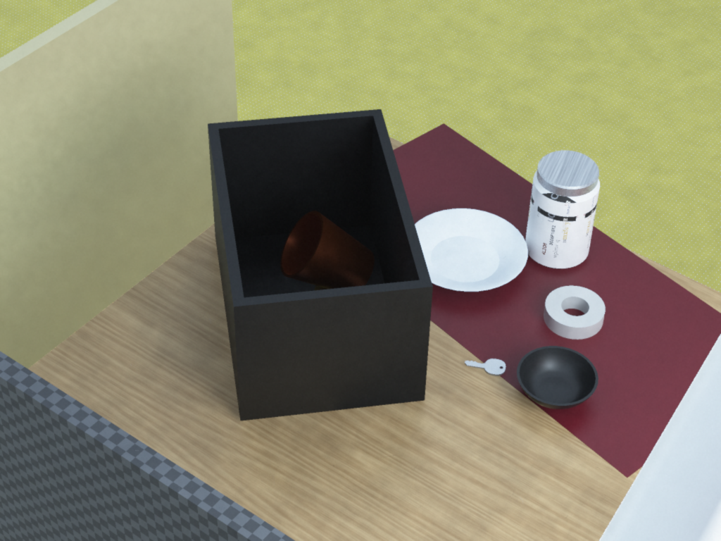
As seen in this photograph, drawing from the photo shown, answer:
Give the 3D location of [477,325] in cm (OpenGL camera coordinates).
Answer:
(13.4, -6.2, -163.9)

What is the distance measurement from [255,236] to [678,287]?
0.508 meters

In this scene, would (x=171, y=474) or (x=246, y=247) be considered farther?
(x=246, y=247)

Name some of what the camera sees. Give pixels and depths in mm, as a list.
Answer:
- plate (471, 249): 1727 mm
- jar (562, 209): 1641 mm

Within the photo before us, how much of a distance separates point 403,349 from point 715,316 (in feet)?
1.318

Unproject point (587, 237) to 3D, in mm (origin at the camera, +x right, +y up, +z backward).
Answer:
(267, 39, -1688)

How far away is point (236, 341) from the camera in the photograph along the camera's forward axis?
1445 millimetres

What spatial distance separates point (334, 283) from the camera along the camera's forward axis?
1593 mm

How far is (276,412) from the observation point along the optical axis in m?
1.527

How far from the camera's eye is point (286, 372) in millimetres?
1488

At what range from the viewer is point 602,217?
3.103 meters

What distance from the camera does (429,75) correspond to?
3479mm

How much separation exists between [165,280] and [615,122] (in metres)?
1.893

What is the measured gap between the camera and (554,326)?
1.627 meters

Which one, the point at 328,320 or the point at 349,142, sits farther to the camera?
the point at 349,142

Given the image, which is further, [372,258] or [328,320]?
[372,258]

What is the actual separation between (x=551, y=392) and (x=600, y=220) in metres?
1.586

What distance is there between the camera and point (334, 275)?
158.3 cm
